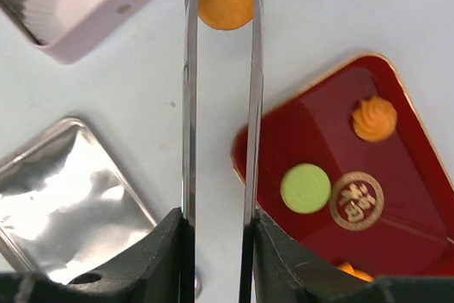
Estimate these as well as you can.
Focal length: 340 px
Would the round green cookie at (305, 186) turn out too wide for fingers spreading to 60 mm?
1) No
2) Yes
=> 1
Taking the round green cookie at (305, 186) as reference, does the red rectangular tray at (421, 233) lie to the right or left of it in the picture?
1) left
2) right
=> 2
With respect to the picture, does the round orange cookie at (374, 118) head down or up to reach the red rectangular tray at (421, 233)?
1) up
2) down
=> 2
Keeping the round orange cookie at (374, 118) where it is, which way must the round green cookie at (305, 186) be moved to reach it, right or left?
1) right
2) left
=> 1
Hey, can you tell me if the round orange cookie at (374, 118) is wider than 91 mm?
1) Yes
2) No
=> 2
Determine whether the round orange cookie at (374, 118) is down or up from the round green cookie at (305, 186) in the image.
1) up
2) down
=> 1
